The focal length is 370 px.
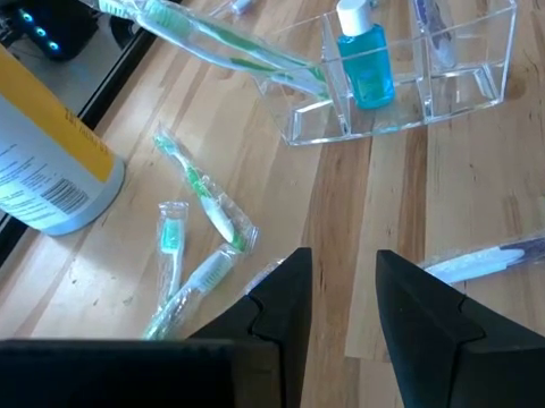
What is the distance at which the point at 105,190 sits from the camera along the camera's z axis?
0.40 meters

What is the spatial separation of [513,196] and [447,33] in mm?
123

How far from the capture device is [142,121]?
493 mm

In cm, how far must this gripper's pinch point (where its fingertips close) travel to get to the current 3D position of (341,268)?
15.9

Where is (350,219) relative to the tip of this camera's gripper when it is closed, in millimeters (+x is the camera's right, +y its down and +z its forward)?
(39, -8, 173)

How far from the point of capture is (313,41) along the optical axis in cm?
45.0

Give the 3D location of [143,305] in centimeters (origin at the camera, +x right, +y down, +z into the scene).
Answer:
(-10.7, 8.5, 31.9)

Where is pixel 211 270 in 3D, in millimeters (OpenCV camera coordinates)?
(-47, 53, 298)

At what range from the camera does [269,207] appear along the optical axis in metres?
0.32

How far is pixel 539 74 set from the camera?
0.924ft

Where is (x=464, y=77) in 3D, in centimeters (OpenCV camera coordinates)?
(17.1, -11.3, 31.1)

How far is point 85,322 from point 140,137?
234mm

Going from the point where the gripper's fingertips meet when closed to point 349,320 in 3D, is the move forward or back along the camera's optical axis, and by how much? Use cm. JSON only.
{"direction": "forward", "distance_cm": 13.2}

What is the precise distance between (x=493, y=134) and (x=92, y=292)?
14.48 inches

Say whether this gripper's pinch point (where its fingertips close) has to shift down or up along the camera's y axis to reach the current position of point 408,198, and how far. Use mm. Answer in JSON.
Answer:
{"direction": "up", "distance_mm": 24}

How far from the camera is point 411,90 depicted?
0.33m

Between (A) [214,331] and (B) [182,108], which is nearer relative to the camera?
(A) [214,331]

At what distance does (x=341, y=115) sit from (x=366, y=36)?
79 mm

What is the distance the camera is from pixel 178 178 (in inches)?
15.90

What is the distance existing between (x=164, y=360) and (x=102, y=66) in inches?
27.24

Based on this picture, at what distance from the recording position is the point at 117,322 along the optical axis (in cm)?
31.6

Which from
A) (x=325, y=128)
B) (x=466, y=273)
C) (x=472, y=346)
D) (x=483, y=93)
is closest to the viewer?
(x=472, y=346)

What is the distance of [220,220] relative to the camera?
0.33m

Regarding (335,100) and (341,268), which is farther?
(335,100)

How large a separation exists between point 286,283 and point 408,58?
35.1 cm

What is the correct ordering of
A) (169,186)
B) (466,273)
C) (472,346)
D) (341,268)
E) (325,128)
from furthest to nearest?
(169,186) → (325,128) → (341,268) → (466,273) → (472,346)

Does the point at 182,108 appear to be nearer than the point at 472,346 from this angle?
No
